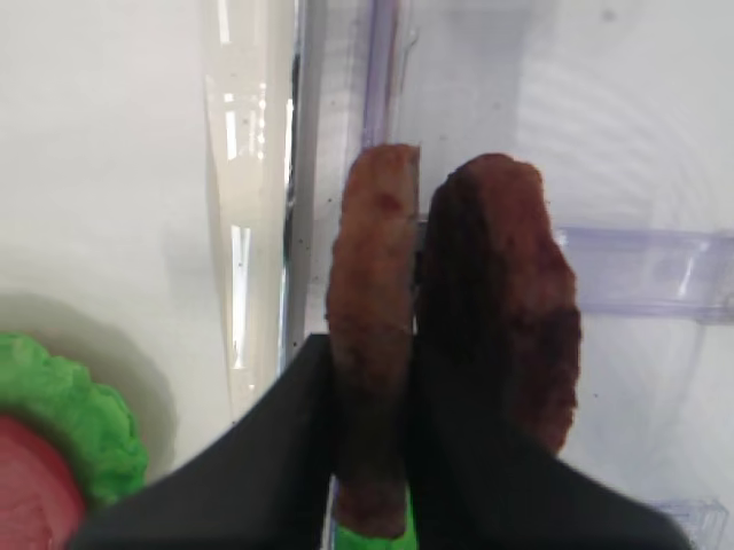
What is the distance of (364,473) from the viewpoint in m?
0.109

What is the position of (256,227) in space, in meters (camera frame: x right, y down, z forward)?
(-0.039, -0.010, 0.190)

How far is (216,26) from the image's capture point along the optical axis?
0.170 m

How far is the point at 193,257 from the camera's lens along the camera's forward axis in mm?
190

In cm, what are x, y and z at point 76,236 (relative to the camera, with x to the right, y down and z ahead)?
(-9.5, -0.7, 18.3)

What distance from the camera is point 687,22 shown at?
191 millimetres

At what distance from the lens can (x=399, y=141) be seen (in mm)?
191

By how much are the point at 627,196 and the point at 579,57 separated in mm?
54

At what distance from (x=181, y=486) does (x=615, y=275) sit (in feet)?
0.632

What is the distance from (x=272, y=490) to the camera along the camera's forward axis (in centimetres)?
6.3

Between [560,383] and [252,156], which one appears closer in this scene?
[560,383]

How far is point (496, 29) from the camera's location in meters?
0.184

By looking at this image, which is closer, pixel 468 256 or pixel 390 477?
pixel 390 477

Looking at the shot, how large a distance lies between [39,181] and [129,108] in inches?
1.44

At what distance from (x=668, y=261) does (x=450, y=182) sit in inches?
4.50

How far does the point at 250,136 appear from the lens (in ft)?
0.594

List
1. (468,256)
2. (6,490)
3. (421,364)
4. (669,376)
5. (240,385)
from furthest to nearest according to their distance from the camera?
1. (669,376)
2. (240,385)
3. (6,490)
4. (468,256)
5. (421,364)
